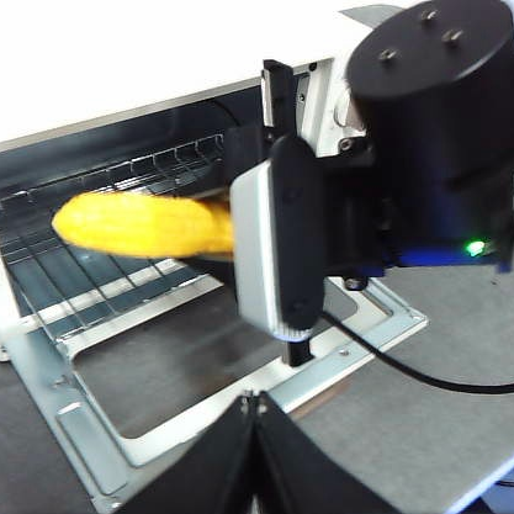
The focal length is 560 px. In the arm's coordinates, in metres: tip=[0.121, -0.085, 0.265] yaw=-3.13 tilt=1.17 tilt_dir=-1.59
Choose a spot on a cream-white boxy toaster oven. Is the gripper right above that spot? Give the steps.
Cream-white boxy toaster oven: at (10, 107)
Spot straight below the gripper: below the picture
Offset right in the picture ~ -0.135 m
Offset up in the picture ~ 0.239 m
Picture right, in the arm's axes = (cos(yaw), sin(yaw)) = (cos(-3.13), sin(-3.13)) = (-1.000, -0.012)
Picture up, in the arm's axes = (-sin(yaw), cos(yaw)) = (0.012, -1.000)
Move = offset right * picture right + offset up * picture up = -0.135 * (-1.000, -0.012) + 0.239 * (0.012, -1.000) = (0.138, -0.237) m
Goal = tip + move = (0.121, -0.085) + (0.138, -0.237) = (0.259, -0.322) m
Distance to move = sqrt(0.138**2 + (-0.237)**2) = 0.274 m
Lined up (within 0.02 m)? 0.274 >= 0.02, so no
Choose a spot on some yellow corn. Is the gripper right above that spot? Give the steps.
Yellow corn: at (130, 224)
Spot straight below the gripper: below the picture
Offset right in the picture ~ -0.053 m
Offset up in the picture ~ 0.140 m
Picture right, in the arm's axes = (cos(yaw), sin(yaw)) = (cos(-3.13), sin(-3.13)) = (-1.000, -0.012)
Picture up, in the arm's axes = (-sin(yaw), cos(yaw)) = (0.012, -1.000)
Move = offset right * picture right + offset up * picture up = -0.053 * (-1.000, -0.012) + 0.140 * (0.012, -1.000) = (0.055, -0.139) m
Goal = tip + move = (0.121, -0.085) + (0.055, -0.139) = (0.176, -0.224) m
Distance to move = sqrt(0.055**2 + (-0.139)**2) = 0.149 m
Lined up (within 0.02 m)? 0.149 >= 0.02, so no
